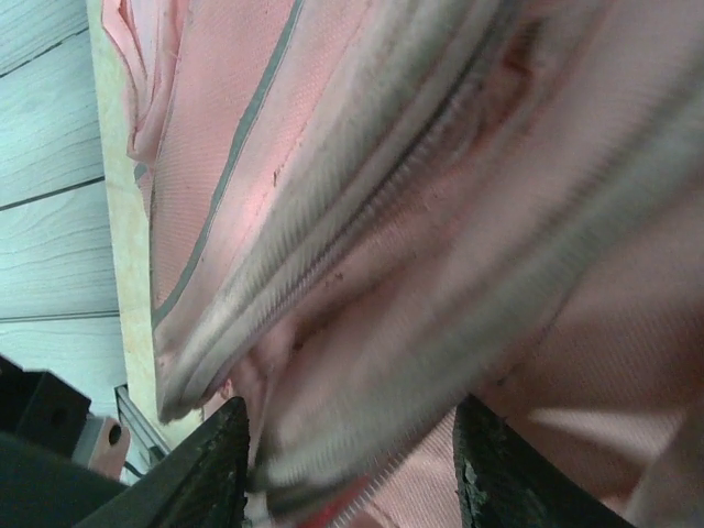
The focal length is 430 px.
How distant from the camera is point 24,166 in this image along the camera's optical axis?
643 mm

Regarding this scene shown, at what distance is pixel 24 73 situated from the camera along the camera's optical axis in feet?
2.053

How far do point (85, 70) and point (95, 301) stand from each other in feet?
1.205

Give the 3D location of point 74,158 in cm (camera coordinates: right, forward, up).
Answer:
(-44.0, 67.0, 16.4)

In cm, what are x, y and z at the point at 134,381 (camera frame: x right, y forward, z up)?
(-33.5, 65.3, -18.0)

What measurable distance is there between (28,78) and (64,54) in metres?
0.063

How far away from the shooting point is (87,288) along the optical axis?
0.705 m

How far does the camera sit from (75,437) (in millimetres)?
160

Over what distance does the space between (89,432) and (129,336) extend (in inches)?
20.89

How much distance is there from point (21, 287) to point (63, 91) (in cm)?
31.0

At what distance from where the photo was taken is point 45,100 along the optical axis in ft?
2.111

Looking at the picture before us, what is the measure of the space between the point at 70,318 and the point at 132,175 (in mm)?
326

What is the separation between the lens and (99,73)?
590mm

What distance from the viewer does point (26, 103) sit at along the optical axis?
2.075ft

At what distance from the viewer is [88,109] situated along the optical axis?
668mm

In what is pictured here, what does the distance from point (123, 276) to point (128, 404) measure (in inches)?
9.36

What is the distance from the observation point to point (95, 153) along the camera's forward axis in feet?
2.242

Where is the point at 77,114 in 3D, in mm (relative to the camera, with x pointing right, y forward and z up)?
(-431, 664, 232)
